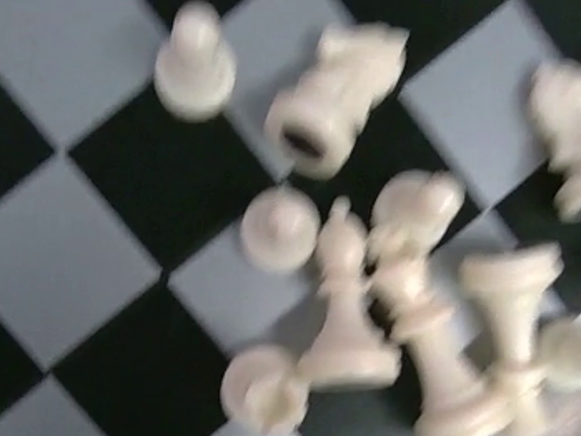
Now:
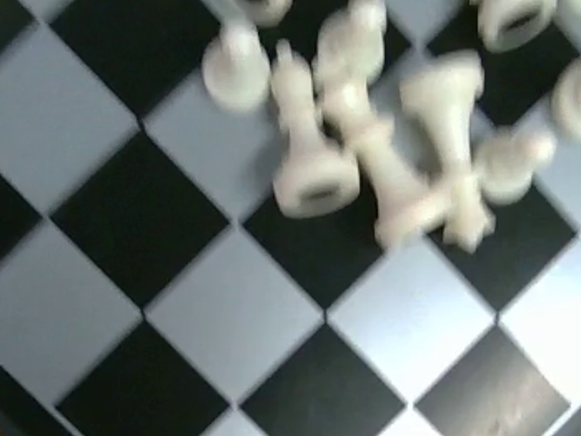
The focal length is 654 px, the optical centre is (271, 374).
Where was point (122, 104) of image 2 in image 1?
[146, 252]
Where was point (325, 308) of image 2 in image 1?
out of view
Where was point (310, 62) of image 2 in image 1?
[365, 221]
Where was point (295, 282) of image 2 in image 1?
out of view
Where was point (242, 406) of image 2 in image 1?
out of view
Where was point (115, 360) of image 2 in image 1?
out of view
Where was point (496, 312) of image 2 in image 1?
out of view
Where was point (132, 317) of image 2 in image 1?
out of view
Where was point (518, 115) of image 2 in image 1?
out of view
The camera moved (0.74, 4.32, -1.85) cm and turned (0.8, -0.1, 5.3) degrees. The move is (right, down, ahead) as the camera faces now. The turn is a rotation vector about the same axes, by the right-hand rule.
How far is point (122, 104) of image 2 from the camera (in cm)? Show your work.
Match in image 1: (146, 252)
Lens distortion: small
Corrected for the turn = (146, 252) rotated by (-0.8, 0.1, -5.3) degrees = (137, 273)
Parallax in y = 273 - 104 = 169 px
Pixels from centre = 273 - 374 = -101 px
Depth = (focal length * move down - pixels from centre * move ahead) / parallax = (654 * 4.32 - (-101) * (-1.85)) / 169 = (2825.28 - 186.85) / 169 = 2638.43 / 169 = 15.6 cm
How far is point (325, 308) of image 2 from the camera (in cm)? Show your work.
Match in image 1: out of view, so can't triangulate
Estimated depth ~ 16.2 cm
